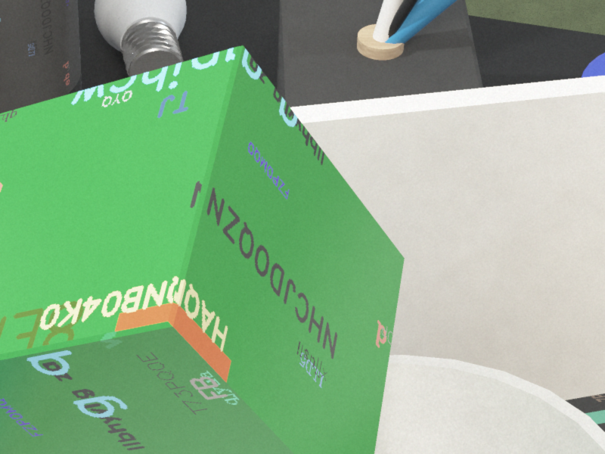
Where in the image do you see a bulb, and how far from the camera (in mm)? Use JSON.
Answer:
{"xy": [143, 31], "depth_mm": 756}

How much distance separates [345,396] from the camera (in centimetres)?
35.4

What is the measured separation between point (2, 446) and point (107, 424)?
0.028 metres

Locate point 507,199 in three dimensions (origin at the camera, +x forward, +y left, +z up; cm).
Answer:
(50.0, -6.0, 0.8)

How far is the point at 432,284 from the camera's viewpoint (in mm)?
514

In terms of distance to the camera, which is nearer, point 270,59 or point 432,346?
point 432,346

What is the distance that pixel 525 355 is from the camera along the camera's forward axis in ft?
1.781

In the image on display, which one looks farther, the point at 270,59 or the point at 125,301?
the point at 270,59

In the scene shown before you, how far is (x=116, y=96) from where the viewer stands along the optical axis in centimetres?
35.4

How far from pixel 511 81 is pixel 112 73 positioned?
0.610 feet

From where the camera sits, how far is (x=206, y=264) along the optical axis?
316 mm

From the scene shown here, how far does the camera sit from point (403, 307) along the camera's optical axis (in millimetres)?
517

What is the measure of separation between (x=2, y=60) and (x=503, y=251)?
0.252m

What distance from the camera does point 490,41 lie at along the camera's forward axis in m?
0.821

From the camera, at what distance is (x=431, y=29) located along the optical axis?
68.7 cm

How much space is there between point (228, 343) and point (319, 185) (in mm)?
57

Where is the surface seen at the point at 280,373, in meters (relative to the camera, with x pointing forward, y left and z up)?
(0.332, 0.004, -0.029)
